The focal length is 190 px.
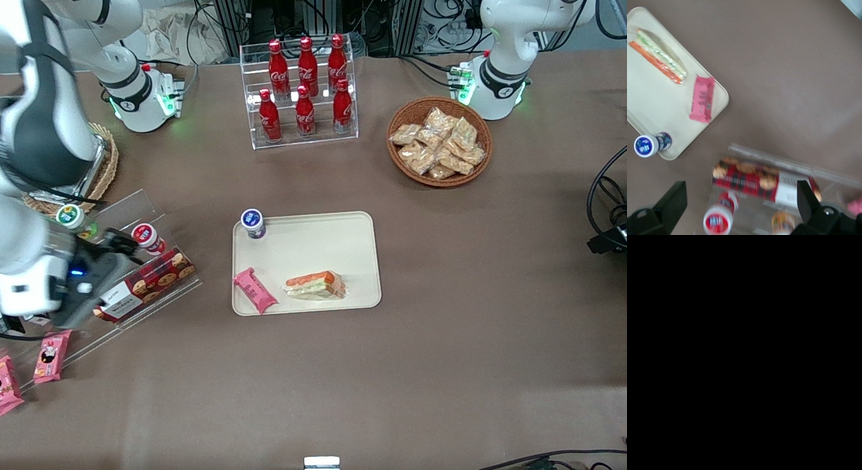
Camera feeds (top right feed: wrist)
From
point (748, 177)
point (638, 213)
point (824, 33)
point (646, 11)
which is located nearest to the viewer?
point (638, 213)

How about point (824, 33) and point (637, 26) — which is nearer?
point (824, 33)

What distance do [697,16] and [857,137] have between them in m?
0.539

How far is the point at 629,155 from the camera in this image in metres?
0.580

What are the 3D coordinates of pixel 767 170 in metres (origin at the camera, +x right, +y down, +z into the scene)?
(0.057, 0.132, 0.464)

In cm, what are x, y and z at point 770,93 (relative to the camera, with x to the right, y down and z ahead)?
(6.9, -6.3, 50.2)

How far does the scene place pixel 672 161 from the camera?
1.831ft

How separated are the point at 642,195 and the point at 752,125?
39.5 centimetres

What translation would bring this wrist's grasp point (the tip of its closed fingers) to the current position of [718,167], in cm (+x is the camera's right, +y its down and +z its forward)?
(-5.6, 5.7, 26.8)

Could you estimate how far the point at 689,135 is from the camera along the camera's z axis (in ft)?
1.780

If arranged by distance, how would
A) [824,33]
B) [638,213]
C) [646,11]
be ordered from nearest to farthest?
[638,213]
[824,33]
[646,11]

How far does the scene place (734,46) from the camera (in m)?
0.511

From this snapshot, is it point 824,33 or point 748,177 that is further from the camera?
point 824,33

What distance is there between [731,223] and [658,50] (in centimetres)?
44.7

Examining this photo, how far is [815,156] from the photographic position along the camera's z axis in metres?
0.489

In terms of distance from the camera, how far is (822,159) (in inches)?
19.16

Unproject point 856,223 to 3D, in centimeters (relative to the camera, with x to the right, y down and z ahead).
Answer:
(5.5, 5.2, 8.9)

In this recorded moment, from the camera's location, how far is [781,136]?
0.502m

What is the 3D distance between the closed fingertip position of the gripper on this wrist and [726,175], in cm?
27.2

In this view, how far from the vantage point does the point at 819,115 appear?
1.587ft

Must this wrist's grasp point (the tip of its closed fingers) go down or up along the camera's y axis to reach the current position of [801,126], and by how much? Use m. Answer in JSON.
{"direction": "up", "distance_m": 0.031}

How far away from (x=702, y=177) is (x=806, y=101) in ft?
1.164

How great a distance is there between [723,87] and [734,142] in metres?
0.155

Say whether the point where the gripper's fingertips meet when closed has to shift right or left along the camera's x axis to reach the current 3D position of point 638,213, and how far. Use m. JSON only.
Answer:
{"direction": "left", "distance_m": 0.053}

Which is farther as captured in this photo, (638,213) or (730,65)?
(730,65)

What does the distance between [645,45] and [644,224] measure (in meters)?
0.506

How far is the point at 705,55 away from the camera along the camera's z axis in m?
0.526
